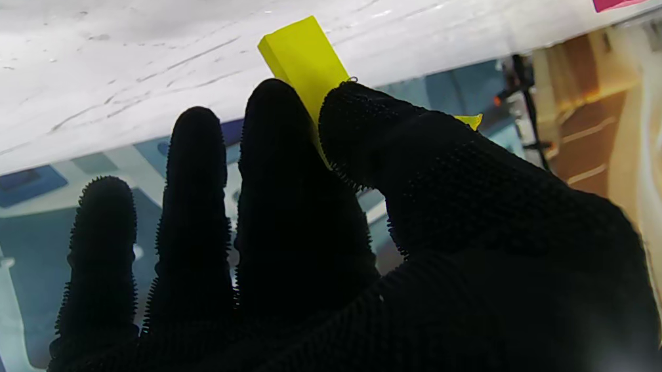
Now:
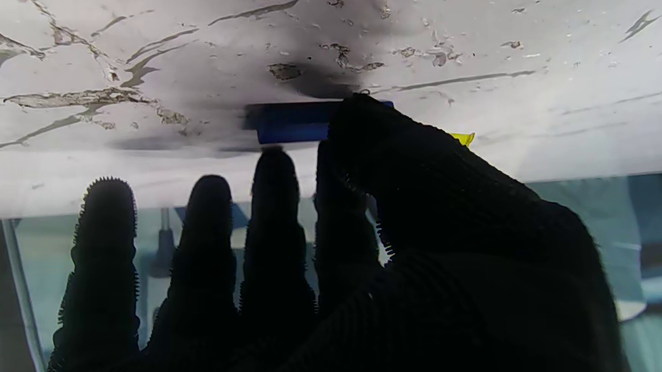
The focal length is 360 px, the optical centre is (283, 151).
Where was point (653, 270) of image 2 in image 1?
hidden
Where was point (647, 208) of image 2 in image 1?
[439, 102]
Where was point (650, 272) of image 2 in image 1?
hidden
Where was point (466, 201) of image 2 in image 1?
on the gripper
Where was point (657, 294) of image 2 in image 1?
hidden
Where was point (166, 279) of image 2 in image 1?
out of view
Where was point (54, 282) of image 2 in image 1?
out of view
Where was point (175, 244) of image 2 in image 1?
out of view
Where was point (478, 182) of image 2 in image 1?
on the gripper
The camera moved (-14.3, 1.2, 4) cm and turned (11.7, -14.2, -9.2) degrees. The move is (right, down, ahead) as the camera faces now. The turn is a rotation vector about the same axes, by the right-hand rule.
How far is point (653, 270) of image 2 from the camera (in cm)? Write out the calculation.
In image 1: hidden, so can't triangulate
Depth by eye ≈ 63.8 cm
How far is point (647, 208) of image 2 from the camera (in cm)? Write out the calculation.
In image 1: (439, 102)
Lens distortion: too large to triangulate
Depth by eye ≈ 67.5 cm
